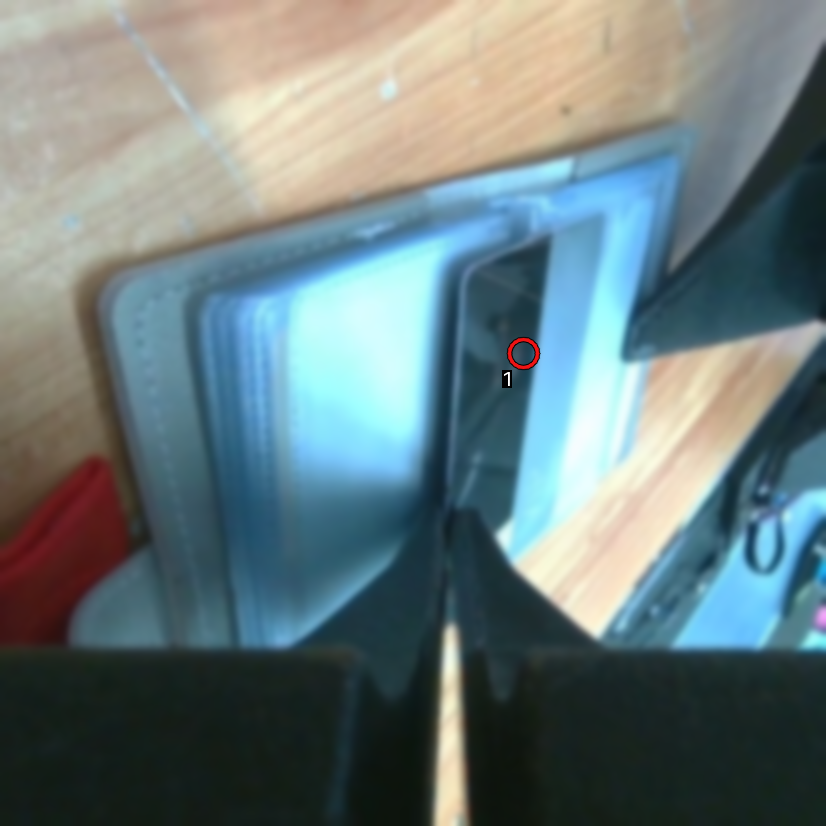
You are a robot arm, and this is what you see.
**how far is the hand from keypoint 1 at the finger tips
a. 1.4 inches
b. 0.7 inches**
a. 1.4 inches

